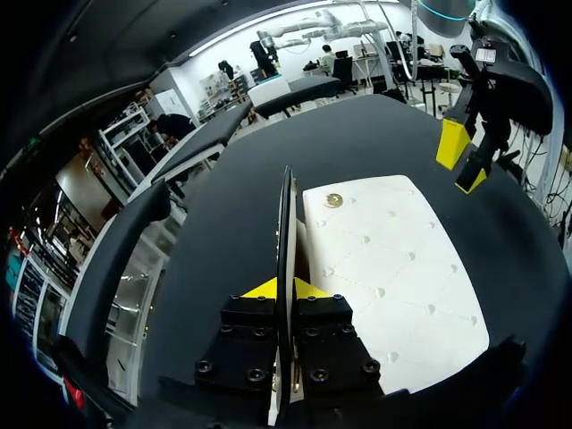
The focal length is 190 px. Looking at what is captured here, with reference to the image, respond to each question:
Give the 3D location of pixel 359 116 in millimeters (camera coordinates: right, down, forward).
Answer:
(220, -286, 480)

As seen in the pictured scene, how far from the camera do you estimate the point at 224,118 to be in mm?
1678

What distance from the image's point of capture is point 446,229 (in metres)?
0.17

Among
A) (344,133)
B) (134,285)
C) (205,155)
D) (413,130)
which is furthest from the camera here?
(134,285)

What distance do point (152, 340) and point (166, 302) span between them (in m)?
0.08

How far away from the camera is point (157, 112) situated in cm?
340.4

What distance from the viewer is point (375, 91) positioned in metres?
1.78

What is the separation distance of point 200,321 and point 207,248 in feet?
0.47

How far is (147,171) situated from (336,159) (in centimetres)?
338.3

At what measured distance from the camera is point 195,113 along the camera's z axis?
4520mm

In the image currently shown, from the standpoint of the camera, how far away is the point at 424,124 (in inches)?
13.19

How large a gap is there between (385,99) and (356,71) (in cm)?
481.5

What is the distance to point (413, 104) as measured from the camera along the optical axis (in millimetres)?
1395

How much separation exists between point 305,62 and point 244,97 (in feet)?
6.31

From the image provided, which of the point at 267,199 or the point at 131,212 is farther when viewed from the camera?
the point at 131,212

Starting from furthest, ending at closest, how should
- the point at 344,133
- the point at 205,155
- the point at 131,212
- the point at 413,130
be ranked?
the point at 205,155, the point at 131,212, the point at 344,133, the point at 413,130

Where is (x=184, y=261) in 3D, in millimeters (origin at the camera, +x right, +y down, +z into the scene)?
(-199, 95, 326)

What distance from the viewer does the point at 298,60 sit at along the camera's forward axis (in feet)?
12.37

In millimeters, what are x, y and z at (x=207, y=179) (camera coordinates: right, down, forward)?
(-254, -110, 574)

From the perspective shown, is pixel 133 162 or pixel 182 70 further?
pixel 182 70

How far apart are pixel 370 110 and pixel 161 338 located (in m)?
0.77

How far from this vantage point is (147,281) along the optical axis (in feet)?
4.37

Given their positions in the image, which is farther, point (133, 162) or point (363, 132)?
point (133, 162)
